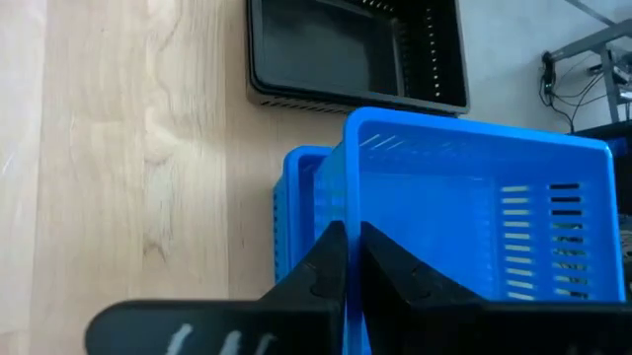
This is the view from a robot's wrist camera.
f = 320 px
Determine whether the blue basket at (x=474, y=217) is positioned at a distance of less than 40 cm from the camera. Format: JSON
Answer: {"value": true}
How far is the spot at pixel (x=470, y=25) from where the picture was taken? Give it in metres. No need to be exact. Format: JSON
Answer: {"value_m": 1.88}
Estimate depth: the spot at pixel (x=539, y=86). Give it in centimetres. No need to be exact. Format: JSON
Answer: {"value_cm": 216}
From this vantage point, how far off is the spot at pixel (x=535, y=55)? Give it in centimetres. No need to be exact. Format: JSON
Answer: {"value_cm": 220}
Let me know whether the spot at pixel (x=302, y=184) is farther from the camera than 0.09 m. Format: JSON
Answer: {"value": true}
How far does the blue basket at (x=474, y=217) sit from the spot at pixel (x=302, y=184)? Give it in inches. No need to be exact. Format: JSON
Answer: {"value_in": 4}
